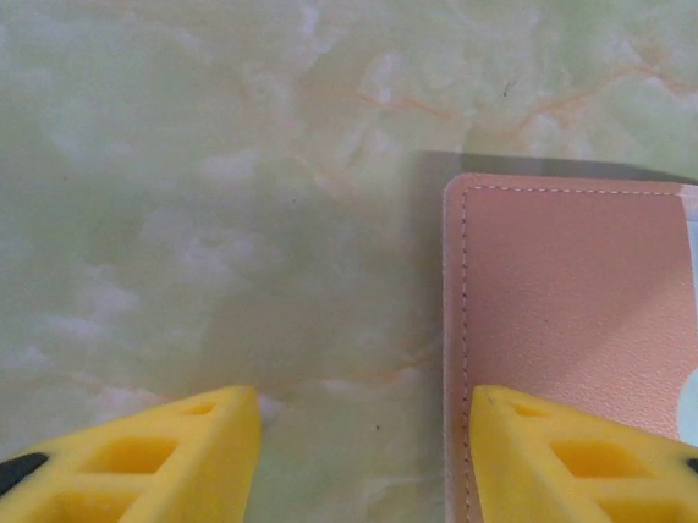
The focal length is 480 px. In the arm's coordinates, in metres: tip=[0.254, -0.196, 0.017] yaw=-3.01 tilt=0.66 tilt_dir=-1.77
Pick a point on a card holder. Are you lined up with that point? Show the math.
Card holder: at (589, 299)
Where the gripper would land if it went straight down: (356, 374)
Gap right in the picture ≈ 0.050 m
Gap up in the picture ≈ 0.017 m
Picture right, in the arm's axes = (cos(yaw), sin(yaw)) = (cos(-3.01), sin(-3.01)) = (-0.991, -0.131)
Picture up, in the arm's axes = (-sin(yaw), cos(yaw)) = (0.131, -0.991)
Move = gap right × picture right + gap up × picture up = 0.050 × (-0.991, -0.131) + 0.017 × (0.131, -0.991) = (-0.047, -0.023) m
Goal = tip + move = (0.254, -0.196) + (-0.047, -0.023) = (0.207, -0.219) m
Length of the move = √((-0.047)² + (-0.023)²) = 0.052 m
Lined up (within 0.02 m)? 0.052 ≥ 0.02, so no
